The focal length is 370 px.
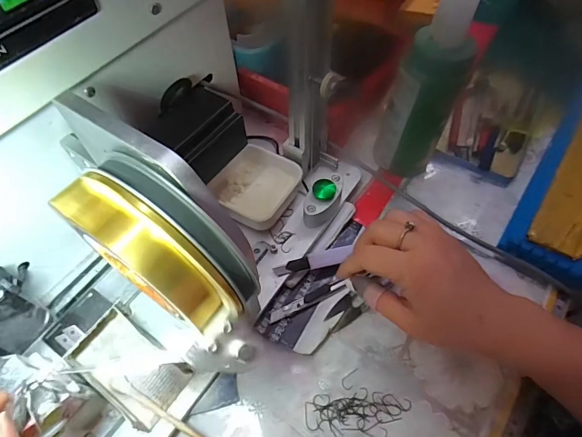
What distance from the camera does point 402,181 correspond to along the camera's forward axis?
16.83 inches

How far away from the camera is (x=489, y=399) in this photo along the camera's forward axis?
306 mm

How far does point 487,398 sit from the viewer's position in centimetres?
30.6

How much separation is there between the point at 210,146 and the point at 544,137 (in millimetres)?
395

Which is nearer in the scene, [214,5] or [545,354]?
[545,354]

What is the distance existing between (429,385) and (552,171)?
0.858 ft

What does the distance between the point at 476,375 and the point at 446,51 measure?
27.2 centimetres

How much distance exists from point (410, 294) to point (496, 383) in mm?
130

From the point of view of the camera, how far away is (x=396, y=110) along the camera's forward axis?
14.78 inches

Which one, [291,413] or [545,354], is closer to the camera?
[545,354]

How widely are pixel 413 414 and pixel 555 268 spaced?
18.7 cm

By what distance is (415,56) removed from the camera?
13.01 inches

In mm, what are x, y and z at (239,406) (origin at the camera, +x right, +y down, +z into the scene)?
(-43, 154, 306)

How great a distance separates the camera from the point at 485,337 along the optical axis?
0.261 meters

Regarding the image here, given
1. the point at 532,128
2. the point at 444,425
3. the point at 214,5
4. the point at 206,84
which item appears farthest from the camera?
the point at 532,128

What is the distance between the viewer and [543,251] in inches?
13.50

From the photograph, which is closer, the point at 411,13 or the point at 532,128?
the point at 411,13

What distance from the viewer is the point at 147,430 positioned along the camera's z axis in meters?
0.280

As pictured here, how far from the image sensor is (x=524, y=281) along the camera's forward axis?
36.1 centimetres

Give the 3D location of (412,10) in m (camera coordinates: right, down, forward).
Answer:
(0.117, -0.200, 0.359)

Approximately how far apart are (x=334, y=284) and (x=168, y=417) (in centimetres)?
17.6

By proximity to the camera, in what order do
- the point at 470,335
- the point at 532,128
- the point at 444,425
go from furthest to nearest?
the point at 532,128
the point at 444,425
the point at 470,335

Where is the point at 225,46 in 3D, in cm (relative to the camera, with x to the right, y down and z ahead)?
(-6.8, -17.7, 38.4)
